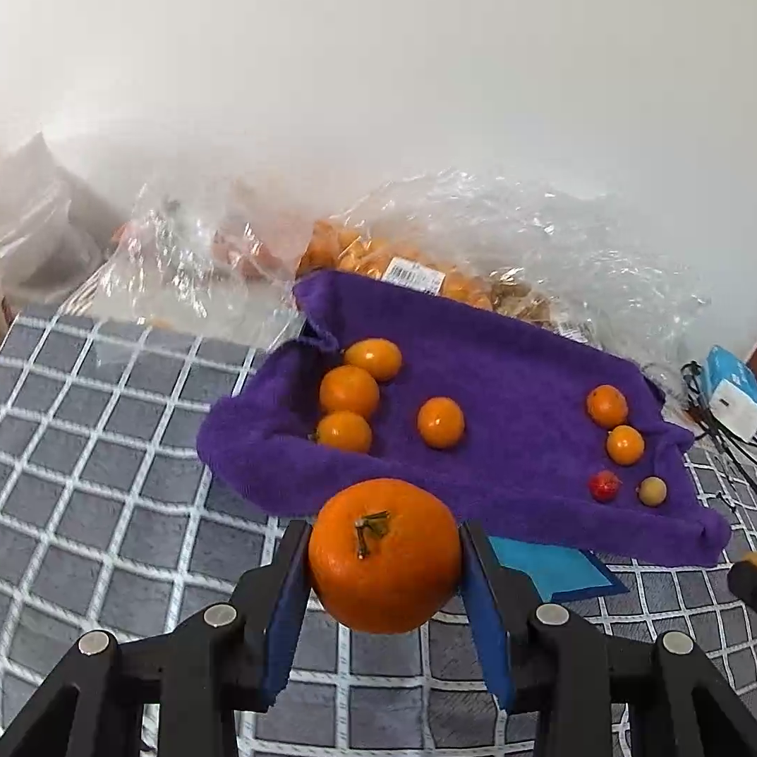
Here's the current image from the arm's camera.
Q1. Where along the depth axis is the grey checked cover near (61,497), counting from the camera? Report lengths in m. Format: JSON
A1. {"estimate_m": 0.198}

Q2. Teleop here, how wide is the orange tangerine near (385,557) so I can set the jaws? Report lengths in m. Format: JSON
A2. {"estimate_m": 0.038}

Q3. For my depth test, please say which of the purple towel near (505,370) and the orange tangerine near (385,557) is the farther object. Format: JSON
A3. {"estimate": "purple towel"}

